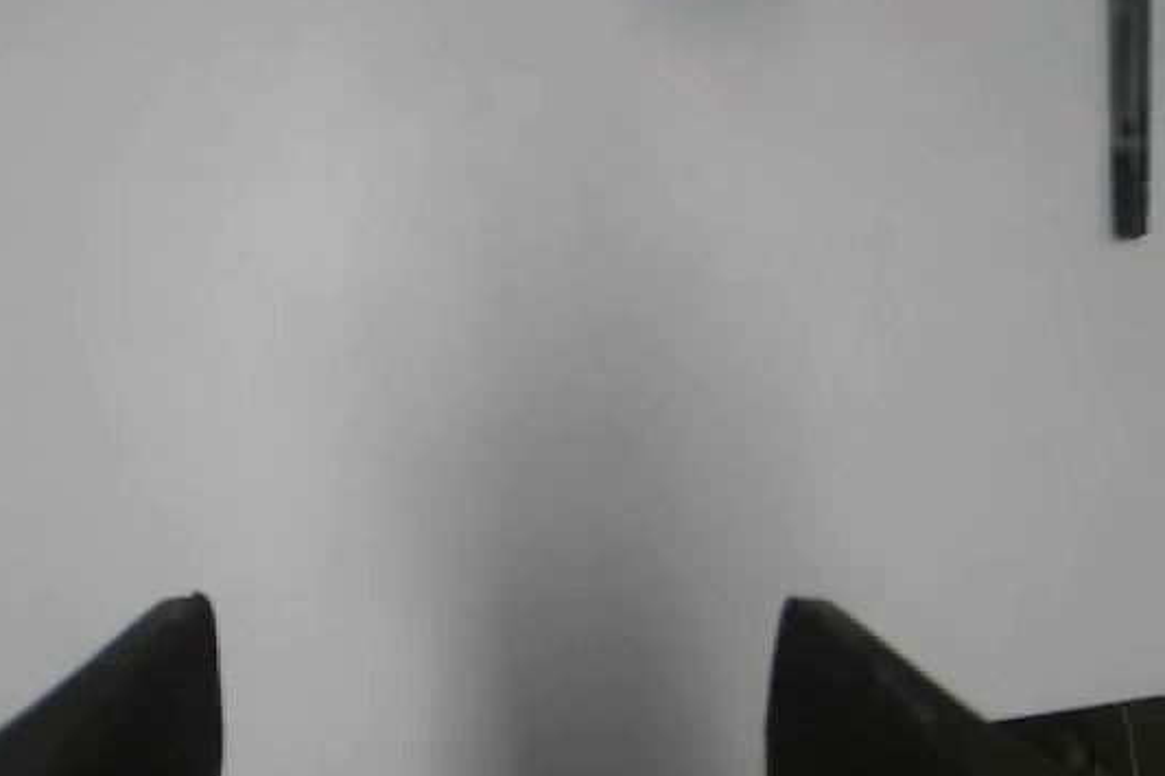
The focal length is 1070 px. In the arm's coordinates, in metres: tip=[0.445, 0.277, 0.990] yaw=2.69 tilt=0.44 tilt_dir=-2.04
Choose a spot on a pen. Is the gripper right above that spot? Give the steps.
Pen: at (1126, 79)
Where the gripper would land: (470, 547)
Offset right in the image ≈ 0.202 m
Offset up in the image ≈ 0.148 m
Image right, in the arm's axes = (cos(yaw), sin(yaw)) = (cos(2.69), sin(2.69)) = (-0.900, 0.436)
Image up, in the arm's axes = (-sin(yaw), cos(yaw)) = (-0.436, -0.900)
Move = offset right × image right + offset up × image up = 0.202 × (-0.900, 0.436) + 0.148 × (-0.436, -0.900) = (-0.246, -0.045) m
Target = tip + move = (0.445, 0.277) + (-0.246, -0.045) = (0.199, 0.232) m
Length of the move = √((-0.246)² + (-0.045)²) = 0.250 m
Lined up (within 0.02 m)? 0.250 ≥ 0.02, so no
